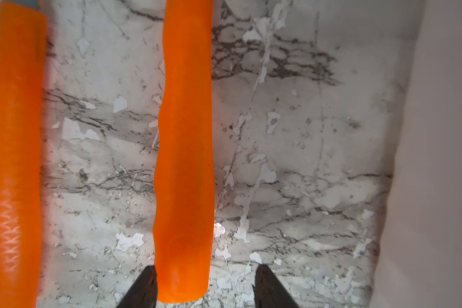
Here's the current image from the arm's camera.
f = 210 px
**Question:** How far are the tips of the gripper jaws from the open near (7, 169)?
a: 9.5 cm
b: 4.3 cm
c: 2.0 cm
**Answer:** a

